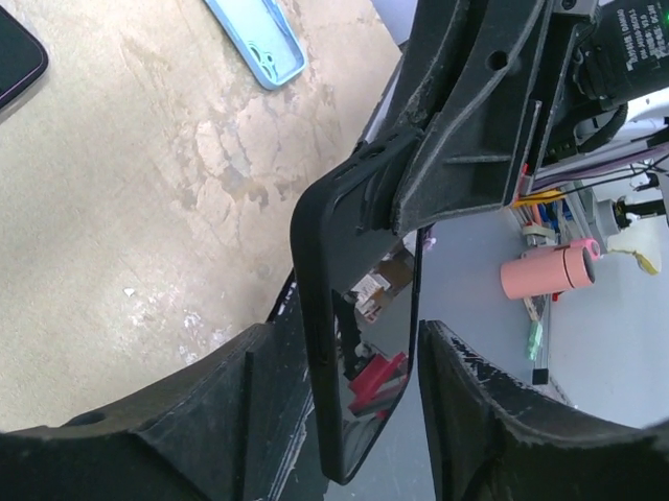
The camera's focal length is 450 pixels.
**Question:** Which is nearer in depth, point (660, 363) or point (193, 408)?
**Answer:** point (193, 408)

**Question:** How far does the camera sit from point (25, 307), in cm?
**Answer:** ~24.6 centimetres

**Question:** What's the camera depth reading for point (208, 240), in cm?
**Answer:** ~33.7 centimetres

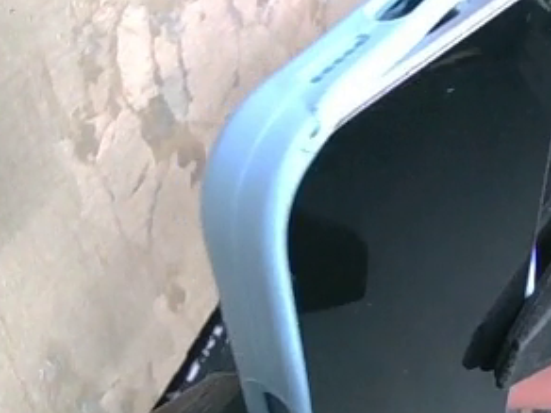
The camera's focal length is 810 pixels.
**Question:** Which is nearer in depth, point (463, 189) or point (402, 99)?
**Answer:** point (402, 99)

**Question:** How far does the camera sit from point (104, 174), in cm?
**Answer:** ~34.2 centimetres

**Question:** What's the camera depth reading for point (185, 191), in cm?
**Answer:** ~38.8 centimetres

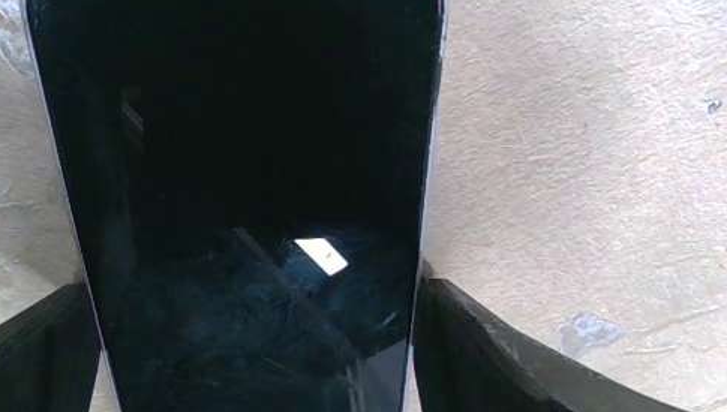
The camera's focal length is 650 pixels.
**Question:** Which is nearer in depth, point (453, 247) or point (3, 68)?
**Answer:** point (3, 68)

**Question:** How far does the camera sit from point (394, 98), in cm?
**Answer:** ~11.6 centimetres

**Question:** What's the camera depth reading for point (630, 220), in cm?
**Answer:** ~15.0 centimetres

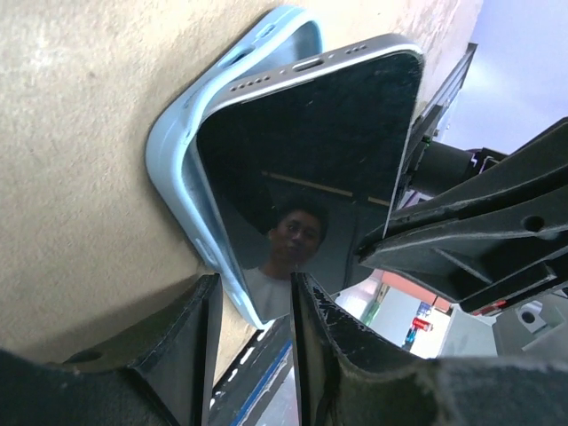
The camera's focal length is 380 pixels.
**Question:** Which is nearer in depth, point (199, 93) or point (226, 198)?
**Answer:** point (199, 93)

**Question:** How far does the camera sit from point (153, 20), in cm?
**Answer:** ~8.5 centimetres

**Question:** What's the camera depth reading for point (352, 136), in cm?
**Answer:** ~12.2 centimetres

